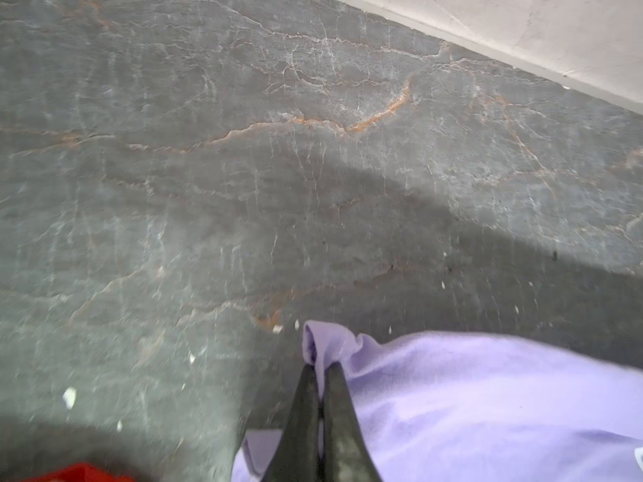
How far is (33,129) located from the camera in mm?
183

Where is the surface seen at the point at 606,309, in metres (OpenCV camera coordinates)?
(0.266, 0.060, 0.252)

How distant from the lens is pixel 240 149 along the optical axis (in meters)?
0.206

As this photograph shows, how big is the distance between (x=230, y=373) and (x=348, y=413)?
0.147m

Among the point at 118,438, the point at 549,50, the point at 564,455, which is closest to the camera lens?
the point at 118,438

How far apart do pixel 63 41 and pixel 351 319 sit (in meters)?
0.285

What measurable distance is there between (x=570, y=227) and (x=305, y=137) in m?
0.262

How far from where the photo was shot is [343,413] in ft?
0.217

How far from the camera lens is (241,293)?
19.5cm

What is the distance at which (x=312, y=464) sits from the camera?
5.5 centimetres

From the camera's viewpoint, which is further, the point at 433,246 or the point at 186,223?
the point at 433,246

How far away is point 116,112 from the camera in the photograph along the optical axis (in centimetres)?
19.3

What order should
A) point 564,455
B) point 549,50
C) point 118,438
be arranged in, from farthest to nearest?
point 549,50
point 564,455
point 118,438

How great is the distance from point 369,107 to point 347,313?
162 millimetres

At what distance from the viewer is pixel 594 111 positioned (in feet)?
0.914

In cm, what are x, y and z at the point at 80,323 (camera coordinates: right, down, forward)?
(-15.4, 4.9, 17.6)

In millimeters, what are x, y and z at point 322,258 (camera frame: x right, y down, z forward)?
(1, 12, 209)

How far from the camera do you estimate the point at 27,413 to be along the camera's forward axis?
0.167 m

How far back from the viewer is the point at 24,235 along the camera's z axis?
6.91 inches

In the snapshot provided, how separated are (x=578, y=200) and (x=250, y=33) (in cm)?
33.6

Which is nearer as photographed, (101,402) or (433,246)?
(101,402)

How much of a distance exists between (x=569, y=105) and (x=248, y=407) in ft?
1.301
